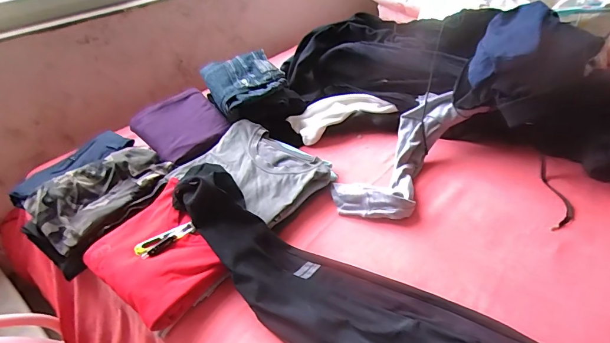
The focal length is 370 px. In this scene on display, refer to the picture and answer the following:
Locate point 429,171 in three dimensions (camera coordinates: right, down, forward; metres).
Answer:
(0.280, -0.001, 0.835)

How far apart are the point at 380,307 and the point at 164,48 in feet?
3.52

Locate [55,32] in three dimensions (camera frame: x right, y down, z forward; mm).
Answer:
(-632, -352, 941)

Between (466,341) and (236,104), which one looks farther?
(236,104)

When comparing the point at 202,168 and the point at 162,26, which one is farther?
the point at 162,26

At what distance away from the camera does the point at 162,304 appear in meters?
0.55

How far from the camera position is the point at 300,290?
0.60m

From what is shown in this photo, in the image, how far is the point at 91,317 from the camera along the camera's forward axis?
734 mm

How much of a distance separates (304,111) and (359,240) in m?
0.43

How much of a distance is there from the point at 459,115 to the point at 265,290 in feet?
1.86

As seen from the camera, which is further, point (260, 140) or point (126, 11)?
point (126, 11)

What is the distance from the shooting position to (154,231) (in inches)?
25.96

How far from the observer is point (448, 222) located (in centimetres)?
71.7

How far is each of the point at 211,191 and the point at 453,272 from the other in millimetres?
430

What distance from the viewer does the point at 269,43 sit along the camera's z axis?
1526 mm

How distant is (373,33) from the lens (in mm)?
1049

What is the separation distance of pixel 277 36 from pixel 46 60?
2.756 ft

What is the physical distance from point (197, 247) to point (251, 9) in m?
1.08

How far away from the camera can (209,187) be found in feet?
2.05

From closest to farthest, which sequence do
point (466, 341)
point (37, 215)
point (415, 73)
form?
point (466, 341) → point (37, 215) → point (415, 73)

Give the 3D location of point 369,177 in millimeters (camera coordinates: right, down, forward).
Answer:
(148, 14, 850)

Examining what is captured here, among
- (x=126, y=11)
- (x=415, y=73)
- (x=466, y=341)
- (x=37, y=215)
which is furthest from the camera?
(x=126, y=11)

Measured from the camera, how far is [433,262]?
2.120ft
